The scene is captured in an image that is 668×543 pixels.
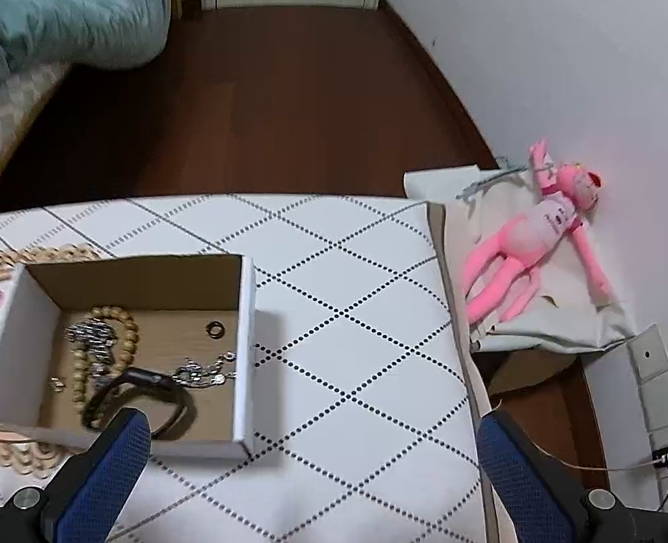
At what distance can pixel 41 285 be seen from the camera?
0.252 metres

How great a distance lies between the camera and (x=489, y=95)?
102.2 centimetres

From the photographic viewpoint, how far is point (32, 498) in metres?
0.055

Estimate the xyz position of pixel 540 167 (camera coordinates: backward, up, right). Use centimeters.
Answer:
(-70.6, 21.2, 41.2)

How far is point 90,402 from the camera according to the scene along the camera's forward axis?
22.9 centimetres

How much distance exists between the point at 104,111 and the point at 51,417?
125.4 centimetres

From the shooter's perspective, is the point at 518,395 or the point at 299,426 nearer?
the point at 299,426

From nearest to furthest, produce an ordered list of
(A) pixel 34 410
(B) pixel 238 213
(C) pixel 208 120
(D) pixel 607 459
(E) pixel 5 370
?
(E) pixel 5 370, (A) pixel 34 410, (B) pixel 238 213, (D) pixel 607 459, (C) pixel 208 120

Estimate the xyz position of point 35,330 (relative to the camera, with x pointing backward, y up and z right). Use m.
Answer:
(-0.243, -0.042, -0.228)

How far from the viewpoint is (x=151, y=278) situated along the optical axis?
26.2 cm

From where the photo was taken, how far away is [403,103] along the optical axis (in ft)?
4.212

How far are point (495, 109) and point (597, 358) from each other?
0.714 metres

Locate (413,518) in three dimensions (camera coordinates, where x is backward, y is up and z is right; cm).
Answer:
(-23.3, -16.7, 5.6)

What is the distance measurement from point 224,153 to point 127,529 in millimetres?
998

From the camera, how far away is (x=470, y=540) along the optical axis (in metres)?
0.225

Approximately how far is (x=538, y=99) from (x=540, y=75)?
61 millimetres

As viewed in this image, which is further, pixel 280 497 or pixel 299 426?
pixel 299 426

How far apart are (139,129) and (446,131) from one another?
3.205 feet

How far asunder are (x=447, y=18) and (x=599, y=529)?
1.518 meters

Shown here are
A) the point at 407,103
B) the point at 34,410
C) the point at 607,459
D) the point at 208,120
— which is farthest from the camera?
the point at 407,103

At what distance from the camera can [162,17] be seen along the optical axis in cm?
107.3

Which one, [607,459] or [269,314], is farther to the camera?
[607,459]

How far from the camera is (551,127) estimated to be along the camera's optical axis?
2.530ft
